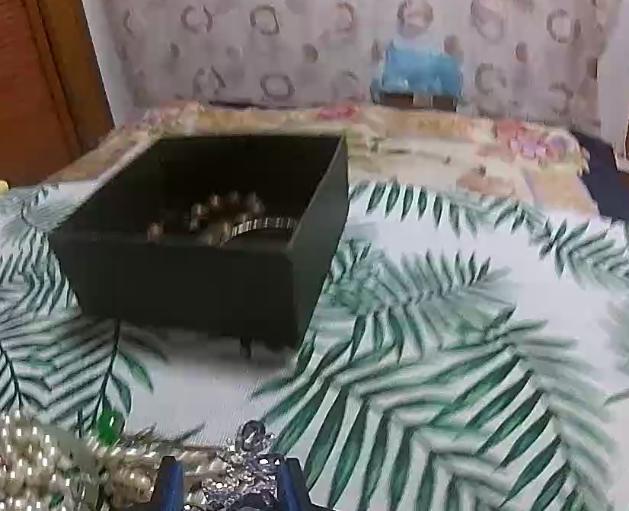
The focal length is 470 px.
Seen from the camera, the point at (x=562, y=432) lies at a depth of 17 cm.
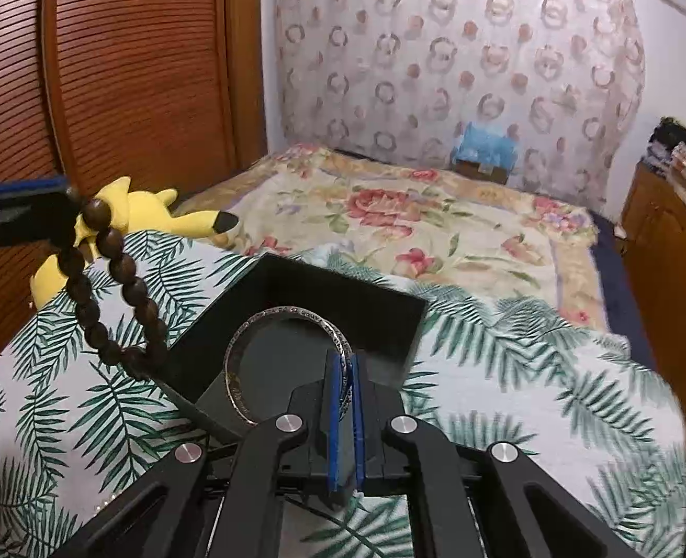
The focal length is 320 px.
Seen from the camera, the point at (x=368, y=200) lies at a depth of 108 cm.
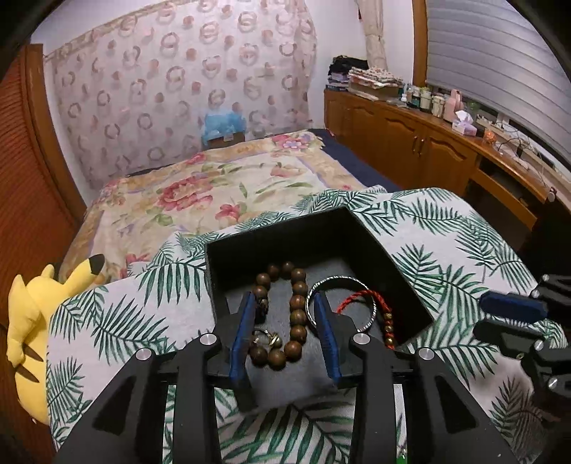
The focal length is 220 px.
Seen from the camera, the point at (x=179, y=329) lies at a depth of 17 cm.
